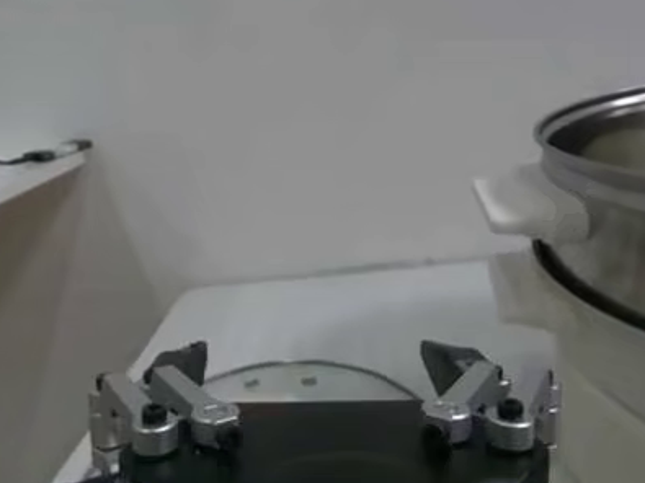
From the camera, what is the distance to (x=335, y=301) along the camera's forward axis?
0.638 meters

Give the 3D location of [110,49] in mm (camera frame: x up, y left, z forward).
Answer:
(237, 263, 640)

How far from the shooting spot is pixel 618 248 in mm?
258

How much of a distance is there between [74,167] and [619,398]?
0.622 meters

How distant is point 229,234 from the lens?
71.0 cm

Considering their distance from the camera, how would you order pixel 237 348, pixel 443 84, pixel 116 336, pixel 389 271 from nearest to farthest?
pixel 237 348
pixel 443 84
pixel 389 271
pixel 116 336

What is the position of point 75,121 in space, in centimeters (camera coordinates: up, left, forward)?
(15.7, 32.4, 67.7)

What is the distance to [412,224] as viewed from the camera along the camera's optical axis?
680mm

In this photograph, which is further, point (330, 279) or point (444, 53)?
point (330, 279)

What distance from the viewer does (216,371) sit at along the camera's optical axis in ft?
1.752

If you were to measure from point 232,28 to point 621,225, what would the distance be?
501 mm

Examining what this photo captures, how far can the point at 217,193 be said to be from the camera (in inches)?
27.25

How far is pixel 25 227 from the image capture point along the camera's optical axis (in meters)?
0.740

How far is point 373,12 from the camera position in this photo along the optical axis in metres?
0.595

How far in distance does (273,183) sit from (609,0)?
41.8 cm

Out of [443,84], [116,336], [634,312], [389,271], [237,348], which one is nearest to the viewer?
[634,312]

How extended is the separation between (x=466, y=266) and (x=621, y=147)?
29.5 cm

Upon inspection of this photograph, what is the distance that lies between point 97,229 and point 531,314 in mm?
603

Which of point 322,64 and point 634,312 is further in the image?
point 322,64

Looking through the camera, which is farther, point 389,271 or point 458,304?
point 389,271

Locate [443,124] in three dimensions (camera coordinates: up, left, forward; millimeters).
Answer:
(136, -140, 632)

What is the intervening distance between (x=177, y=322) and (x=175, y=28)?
353mm

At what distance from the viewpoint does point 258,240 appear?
0.710 meters
